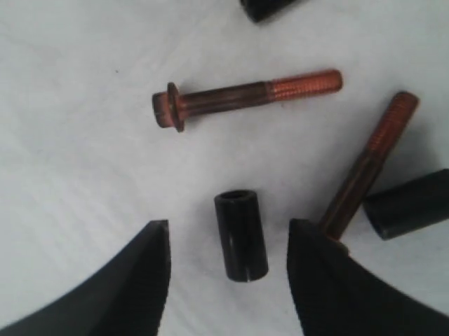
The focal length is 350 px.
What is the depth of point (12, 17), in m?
0.149
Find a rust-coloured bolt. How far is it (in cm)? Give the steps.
Location: (173, 108)
Edge pixels: (154, 109), (310, 96)
Size in the image = sqrt((310 - 154)^2 + (109 - 96)^2) = 157 px
Physical size ≈ 6.1 cm
Depth = focal length * physical size / size in the image = 350 * 6.1 / 157 = 13.6 cm
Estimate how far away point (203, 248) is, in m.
0.152
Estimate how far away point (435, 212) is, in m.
0.128
